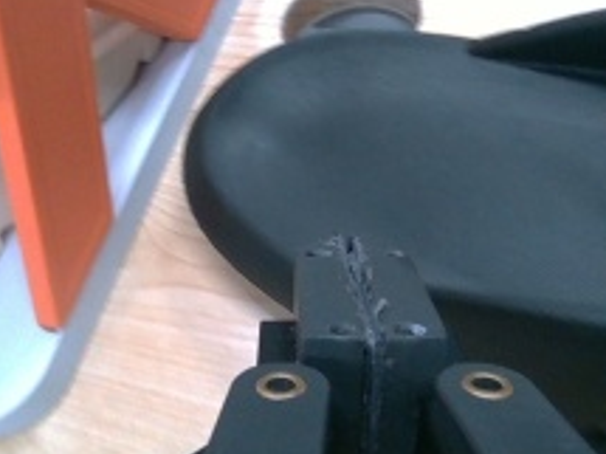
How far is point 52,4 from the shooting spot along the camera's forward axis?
147mm

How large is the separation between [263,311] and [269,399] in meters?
0.102

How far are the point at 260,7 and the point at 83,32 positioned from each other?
0.303 ft

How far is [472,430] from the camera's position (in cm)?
6.3

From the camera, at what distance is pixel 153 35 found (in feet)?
0.697

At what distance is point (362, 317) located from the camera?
8.3 centimetres

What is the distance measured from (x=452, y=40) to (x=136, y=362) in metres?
0.134

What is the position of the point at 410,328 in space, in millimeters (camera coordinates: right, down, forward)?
(14, 13, 80)

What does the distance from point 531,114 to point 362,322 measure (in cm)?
11.6

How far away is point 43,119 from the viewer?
5.81 inches

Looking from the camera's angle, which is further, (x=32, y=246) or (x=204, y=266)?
(x=204, y=266)

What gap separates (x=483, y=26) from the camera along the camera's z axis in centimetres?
20.8

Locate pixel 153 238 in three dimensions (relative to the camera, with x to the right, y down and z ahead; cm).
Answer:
(-4.6, 0.4, 19.0)

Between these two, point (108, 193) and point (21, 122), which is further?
point (108, 193)

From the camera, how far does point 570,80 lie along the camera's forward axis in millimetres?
177

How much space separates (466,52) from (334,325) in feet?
0.441

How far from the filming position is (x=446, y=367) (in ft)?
0.253

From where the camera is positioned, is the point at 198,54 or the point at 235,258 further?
the point at 198,54

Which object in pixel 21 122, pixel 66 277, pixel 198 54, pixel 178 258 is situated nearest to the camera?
pixel 21 122

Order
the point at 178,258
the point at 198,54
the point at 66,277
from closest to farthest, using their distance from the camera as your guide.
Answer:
1. the point at 66,277
2. the point at 178,258
3. the point at 198,54

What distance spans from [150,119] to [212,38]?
0.044 meters

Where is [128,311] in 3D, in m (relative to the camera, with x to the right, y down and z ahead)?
(-0.051, 0.025, 0.179)

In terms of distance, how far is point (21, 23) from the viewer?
0.452 feet
